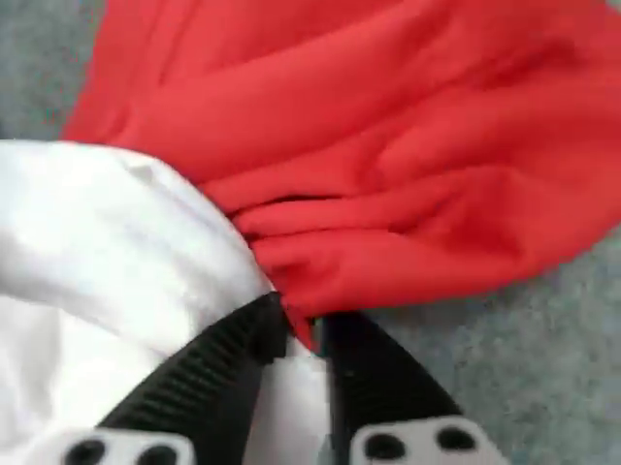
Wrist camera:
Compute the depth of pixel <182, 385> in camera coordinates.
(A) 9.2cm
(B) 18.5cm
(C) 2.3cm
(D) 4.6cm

A

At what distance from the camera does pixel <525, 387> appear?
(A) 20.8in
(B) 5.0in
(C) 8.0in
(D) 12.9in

B

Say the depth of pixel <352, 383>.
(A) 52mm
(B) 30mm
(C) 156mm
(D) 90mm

D

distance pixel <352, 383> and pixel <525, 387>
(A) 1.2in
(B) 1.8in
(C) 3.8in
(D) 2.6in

D

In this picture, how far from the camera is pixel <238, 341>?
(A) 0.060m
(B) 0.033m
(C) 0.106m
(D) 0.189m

C

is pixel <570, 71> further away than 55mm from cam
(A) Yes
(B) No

A

